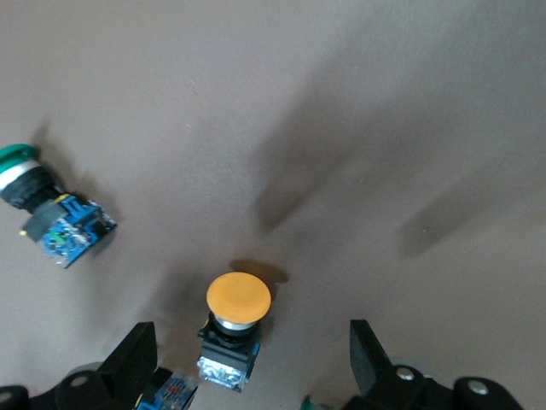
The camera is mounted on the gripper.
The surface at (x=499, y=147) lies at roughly 15.1 centimetres from the camera.
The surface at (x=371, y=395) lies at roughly 9.0 centimetres from the camera.
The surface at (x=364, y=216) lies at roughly 18.1 centimetres from the camera.
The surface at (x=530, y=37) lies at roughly 13.2 centimetres from the camera.
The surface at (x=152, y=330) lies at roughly 14.5 centimetres from the camera.
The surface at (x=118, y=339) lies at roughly 27.8 centimetres from the camera.
